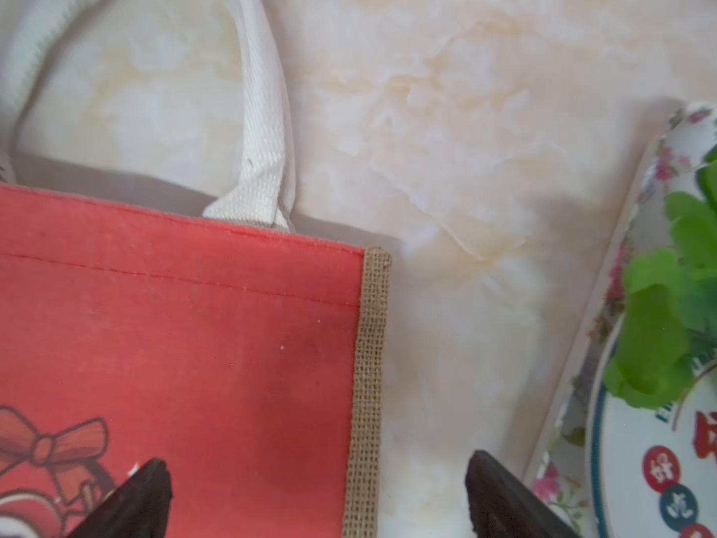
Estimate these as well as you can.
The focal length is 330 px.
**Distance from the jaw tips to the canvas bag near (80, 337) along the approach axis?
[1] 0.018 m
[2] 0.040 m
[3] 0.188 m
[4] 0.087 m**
2

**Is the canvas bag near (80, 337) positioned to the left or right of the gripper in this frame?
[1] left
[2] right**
1

